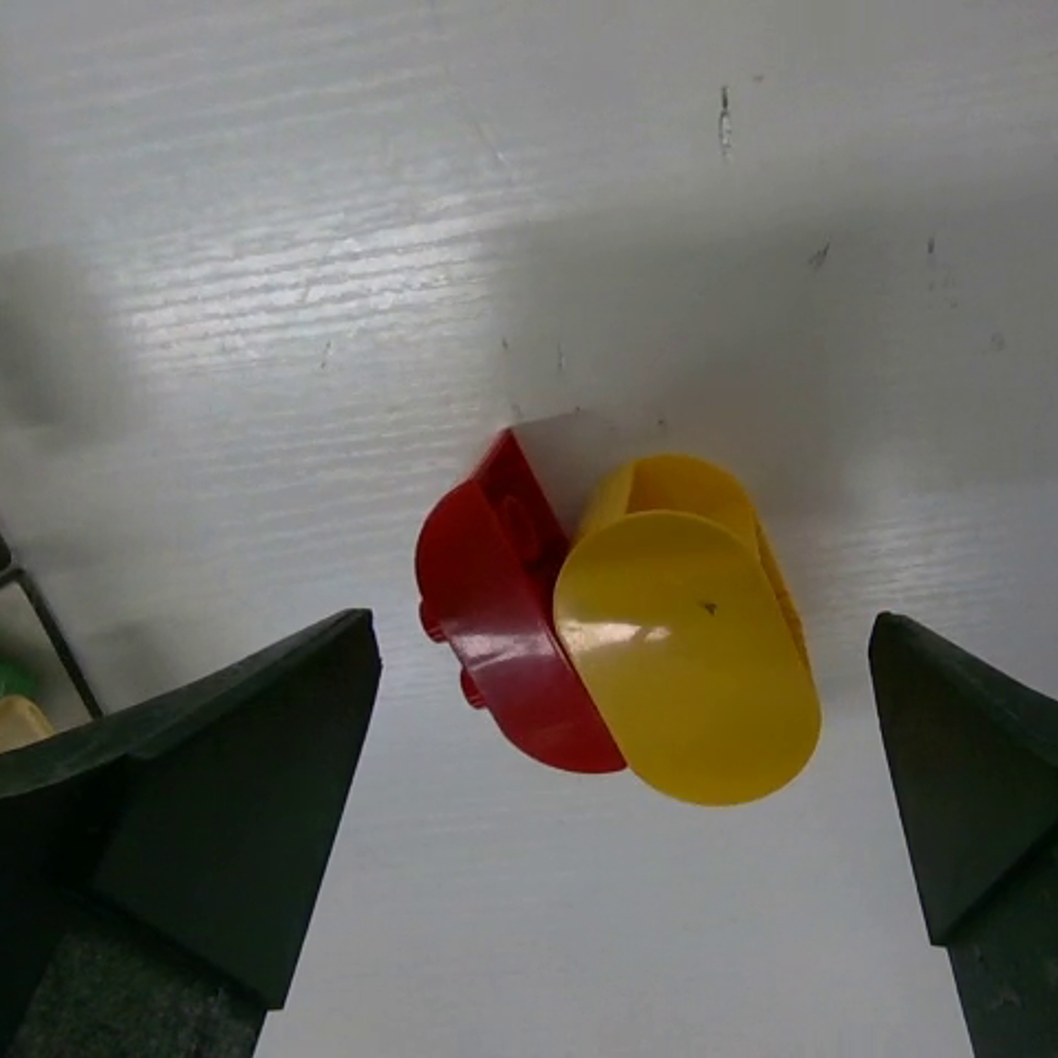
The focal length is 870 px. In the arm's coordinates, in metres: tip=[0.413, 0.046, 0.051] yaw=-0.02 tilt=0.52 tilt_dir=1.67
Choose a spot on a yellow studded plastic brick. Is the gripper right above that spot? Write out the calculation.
Yellow studded plastic brick: pixel (675, 618)
Going straight down, the gripper lands at: (621, 629)
Gap right in the image: about 0.009 m
Gap up in the image: about 0.002 m
Image right, in the arm's axes = (cos(yaw), sin(yaw)) = (cos(-0.02), sin(-0.02)) = (1.000, -0.020)
Image up, in the arm's axes = (-sin(yaw), cos(yaw)) = (0.020, 1.000)
Move = gap right * image right + gap up * image up = 0.009 * (1.000, -0.020) + 0.002 * (0.020, 1.000) = (0.009, 0.002) m
New position = tip + move = (0.413, 0.046) + (0.009, 0.002) = (0.422, 0.048) m
Length of the move = sqrt(0.009^2 + 0.002^2) = 0.009 m
Lined up (within 0.02 m)? 0.009 < 0.02, so yes
